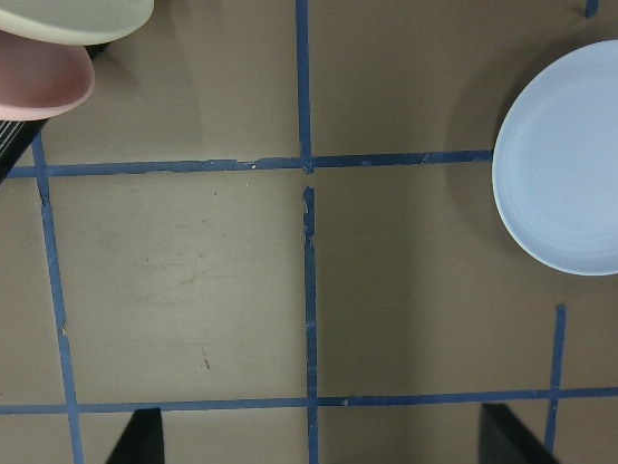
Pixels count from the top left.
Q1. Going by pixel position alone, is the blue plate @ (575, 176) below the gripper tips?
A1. no

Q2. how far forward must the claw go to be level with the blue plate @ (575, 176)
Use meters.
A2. 0.317 m

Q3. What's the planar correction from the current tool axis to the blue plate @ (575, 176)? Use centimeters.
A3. right: 25.4 cm, up: 7.3 cm

